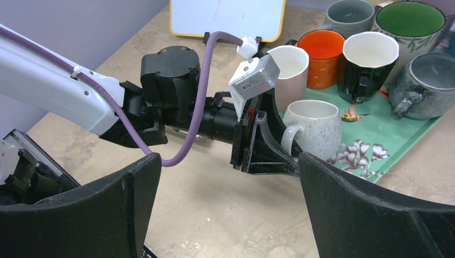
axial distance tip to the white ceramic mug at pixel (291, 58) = 11.3 inches
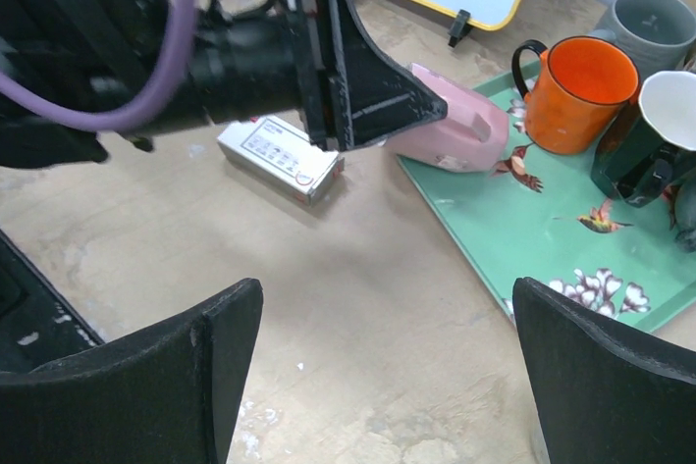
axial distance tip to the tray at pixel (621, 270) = 6.1 inches
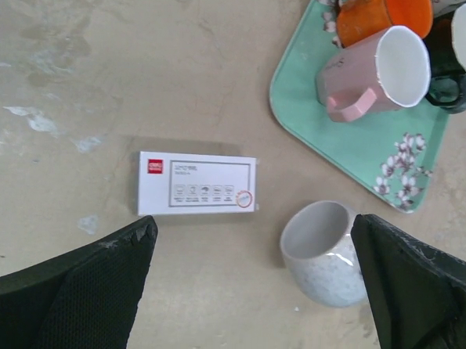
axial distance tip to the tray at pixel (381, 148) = 10.3 inches
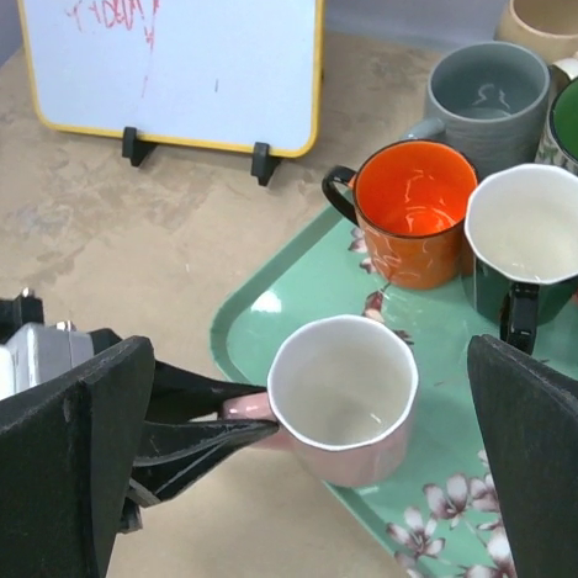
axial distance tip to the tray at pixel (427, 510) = 1.1 inches
